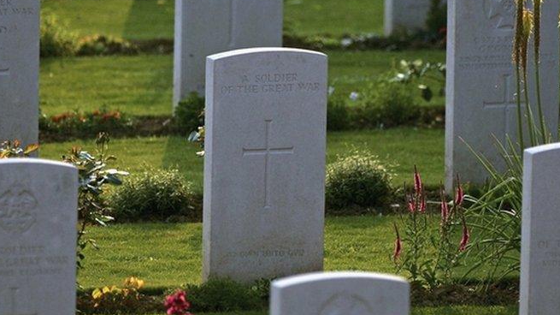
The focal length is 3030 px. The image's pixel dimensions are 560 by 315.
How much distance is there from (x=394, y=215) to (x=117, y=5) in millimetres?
15053

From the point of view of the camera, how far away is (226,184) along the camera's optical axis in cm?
1741

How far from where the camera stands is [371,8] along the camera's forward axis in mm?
36052

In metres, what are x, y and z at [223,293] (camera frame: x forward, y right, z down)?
(16.99, -0.32, 0.76)

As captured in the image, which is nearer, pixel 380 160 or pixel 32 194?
pixel 32 194

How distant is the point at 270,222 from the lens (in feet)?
58.0

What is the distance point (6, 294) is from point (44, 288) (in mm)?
187

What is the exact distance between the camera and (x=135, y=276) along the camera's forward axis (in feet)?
58.7

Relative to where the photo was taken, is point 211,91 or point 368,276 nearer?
point 368,276

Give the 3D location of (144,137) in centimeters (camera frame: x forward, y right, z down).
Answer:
(2495, -112, -17)

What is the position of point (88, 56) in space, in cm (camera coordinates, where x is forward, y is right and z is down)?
(3050, -193, -101)

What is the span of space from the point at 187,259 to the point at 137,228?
1.39 metres

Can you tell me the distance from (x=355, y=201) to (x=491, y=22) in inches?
62.2

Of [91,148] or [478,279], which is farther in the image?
[91,148]

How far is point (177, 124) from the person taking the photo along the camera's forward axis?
83.4ft

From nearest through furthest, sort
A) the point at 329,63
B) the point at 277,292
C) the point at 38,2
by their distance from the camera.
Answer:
the point at 277,292 < the point at 38,2 < the point at 329,63

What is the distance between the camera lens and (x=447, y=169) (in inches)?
859

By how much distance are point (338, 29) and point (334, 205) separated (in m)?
12.2

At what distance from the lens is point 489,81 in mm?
21589

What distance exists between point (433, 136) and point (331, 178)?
4238 millimetres

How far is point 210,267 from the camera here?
1747 cm

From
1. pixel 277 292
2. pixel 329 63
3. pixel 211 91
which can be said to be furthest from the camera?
pixel 329 63

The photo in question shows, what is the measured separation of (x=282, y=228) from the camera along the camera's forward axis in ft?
58.2
